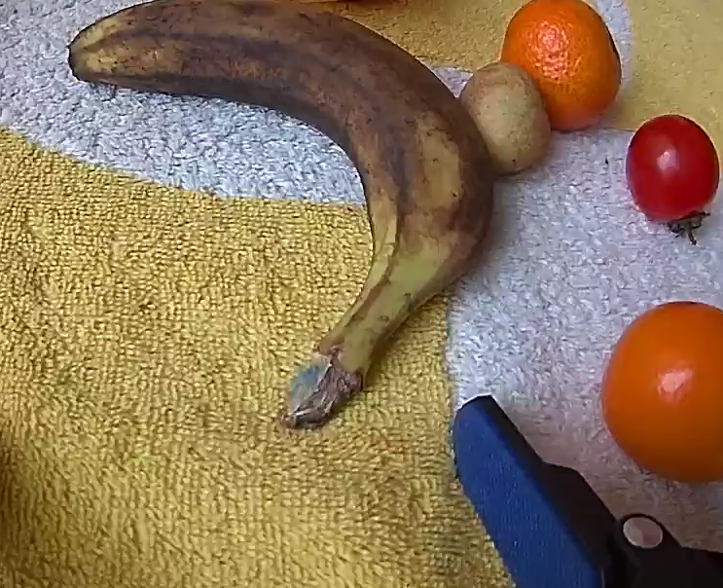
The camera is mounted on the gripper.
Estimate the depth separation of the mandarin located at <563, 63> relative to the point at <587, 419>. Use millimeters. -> 21 millimeters
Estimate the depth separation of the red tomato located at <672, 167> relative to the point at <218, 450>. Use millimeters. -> 38 millimeters
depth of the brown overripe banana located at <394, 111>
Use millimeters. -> 131 millimeters
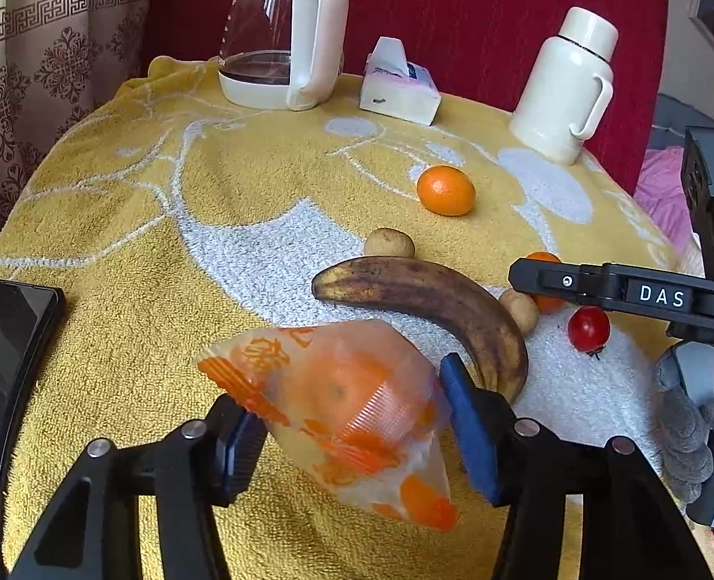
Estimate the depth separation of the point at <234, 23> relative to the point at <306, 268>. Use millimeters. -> 79 millimeters
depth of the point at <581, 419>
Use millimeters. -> 156 millimeters
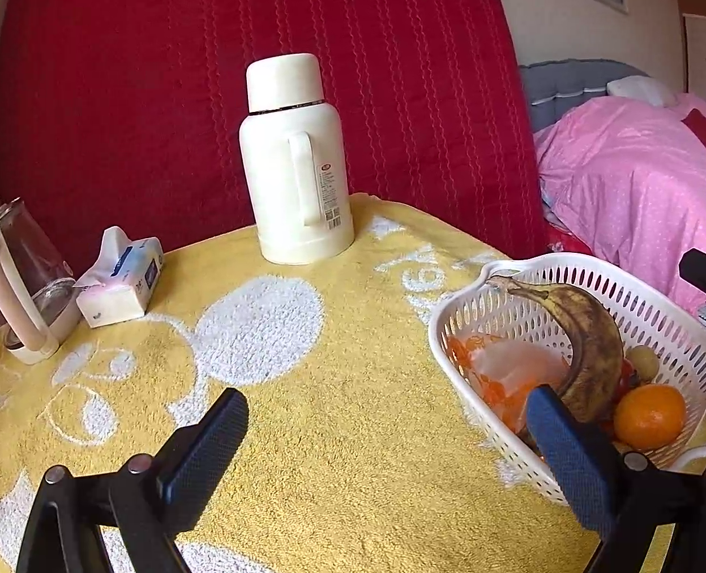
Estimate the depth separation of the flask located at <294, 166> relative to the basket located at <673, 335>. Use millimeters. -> 166 millimeters
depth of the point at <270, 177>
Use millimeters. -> 361 millimeters
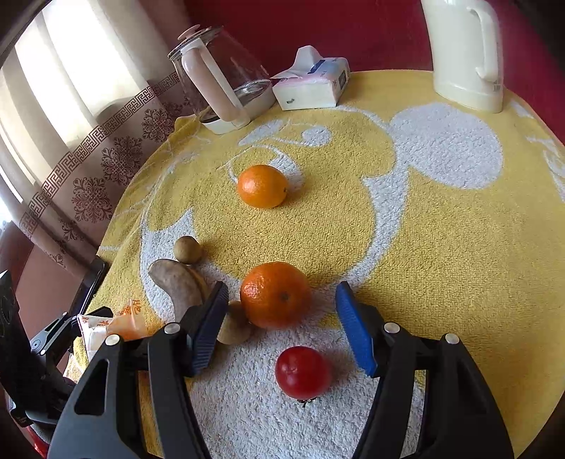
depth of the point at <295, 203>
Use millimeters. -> 180 millimeters
